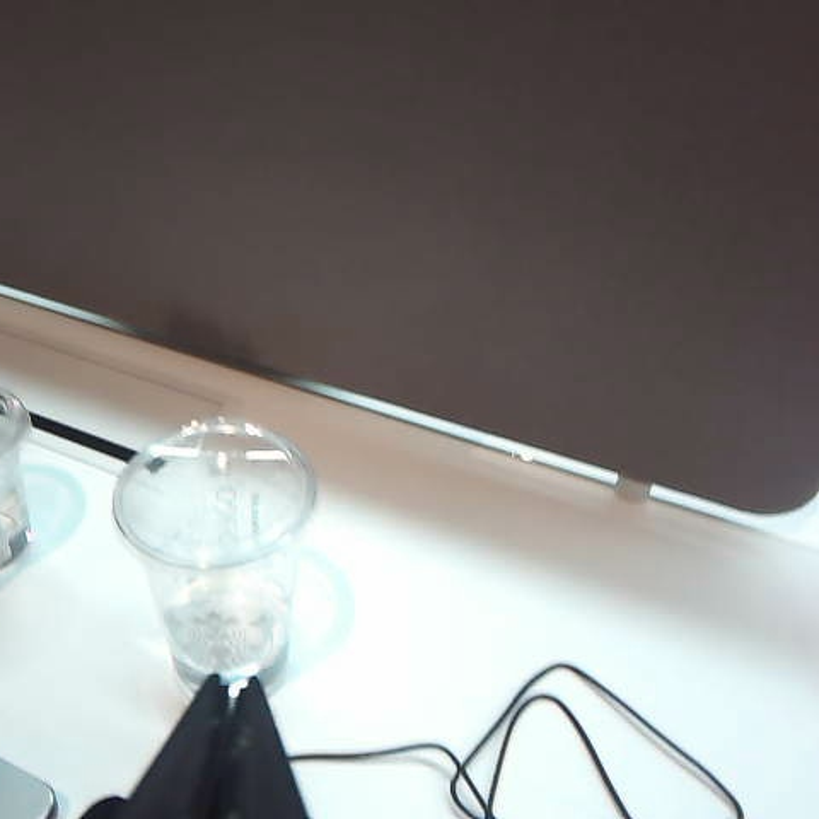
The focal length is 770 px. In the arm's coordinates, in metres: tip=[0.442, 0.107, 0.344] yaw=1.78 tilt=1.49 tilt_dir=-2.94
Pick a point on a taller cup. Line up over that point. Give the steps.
Taller cup: pixel (214, 548)
Spot straight below the gripper: below the picture
Gap right in the picture: about -0.032 m
Gap up in the picture: about 0.182 m
Picture right, in the arm's axes = (cos(yaw), sin(yaw)) = (cos(1.78), sin(1.78)) = (-0.208, 0.978)
Picture up, in the arm's axes = (-sin(yaw), cos(yaw)) = (-0.978, -0.208)
Move = gap right * picture right + gap up * picture up = -0.032 * (-0.208, 0.978) + 0.182 * (-0.978, -0.208) = (-0.171, -0.069) m
Goal = tip + move = (0.442, 0.107) + (-0.171, -0.069) = (0.271, 0.038) m
Length of the move = sqrt((-0.171)^2 + (-0.069)^2) = 0.184 m
Lined up to begin with (within 0.02 m)? 0.184 >= 0.02, so no
